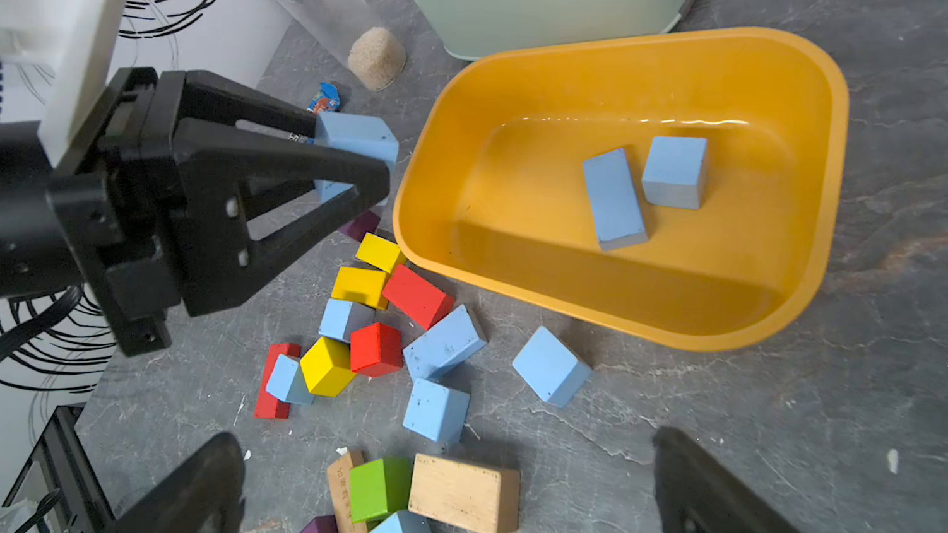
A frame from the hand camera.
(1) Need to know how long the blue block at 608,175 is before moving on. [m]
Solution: 0.062m.
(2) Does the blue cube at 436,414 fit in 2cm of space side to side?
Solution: No.
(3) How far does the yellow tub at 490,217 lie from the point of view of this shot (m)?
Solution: 0.342m.
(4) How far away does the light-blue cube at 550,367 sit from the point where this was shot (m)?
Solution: 0.245m.
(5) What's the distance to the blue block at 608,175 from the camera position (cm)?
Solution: 28.5cm.
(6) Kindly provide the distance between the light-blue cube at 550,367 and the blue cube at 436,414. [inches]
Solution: 3.2in.
